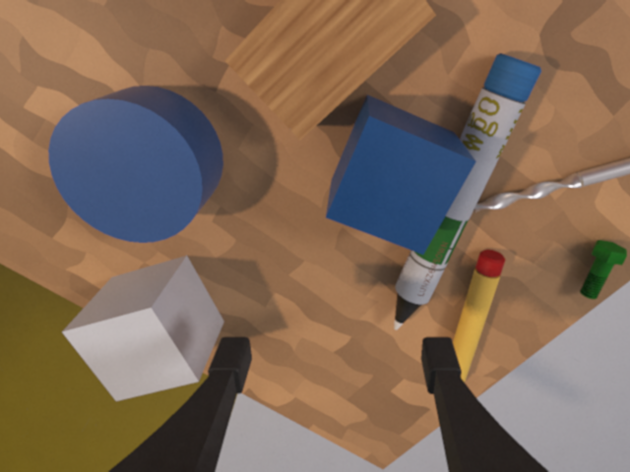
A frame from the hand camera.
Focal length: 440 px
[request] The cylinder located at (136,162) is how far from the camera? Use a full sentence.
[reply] Along the camera's viewing axis, the cylinder located at (136,162) is 6.4 inches out.
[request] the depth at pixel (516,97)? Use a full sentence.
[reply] From where the picture was taken, pixel (516,97) is about 6.0 inches away.
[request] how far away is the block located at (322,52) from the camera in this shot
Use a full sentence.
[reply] From the viewpoint of this photo, the block located at (322,52) is 5.7 inches away.
